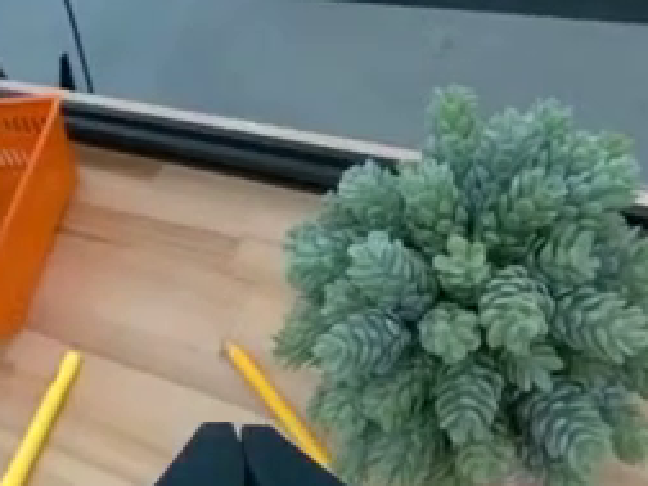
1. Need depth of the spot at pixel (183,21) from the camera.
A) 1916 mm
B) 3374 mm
A)
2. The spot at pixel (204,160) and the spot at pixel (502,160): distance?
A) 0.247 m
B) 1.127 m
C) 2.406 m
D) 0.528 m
A)
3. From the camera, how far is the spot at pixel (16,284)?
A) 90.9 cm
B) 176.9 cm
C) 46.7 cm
C)
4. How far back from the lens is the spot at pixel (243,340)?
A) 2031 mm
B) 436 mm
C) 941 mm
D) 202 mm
B)
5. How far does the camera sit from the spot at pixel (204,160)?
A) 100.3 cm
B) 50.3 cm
B)
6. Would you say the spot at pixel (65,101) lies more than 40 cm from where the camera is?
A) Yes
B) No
A)
